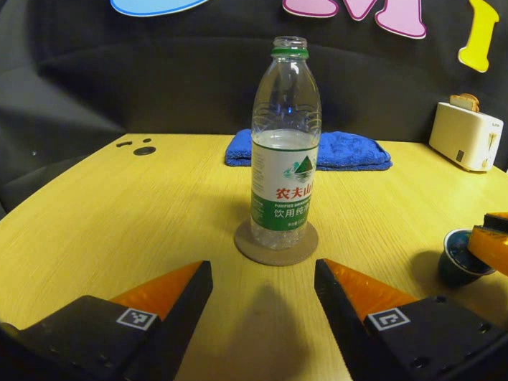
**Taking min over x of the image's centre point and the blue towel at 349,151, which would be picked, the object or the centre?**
The centre

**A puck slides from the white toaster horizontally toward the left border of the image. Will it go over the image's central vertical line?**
Yes

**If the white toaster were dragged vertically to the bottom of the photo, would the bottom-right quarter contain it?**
Yes

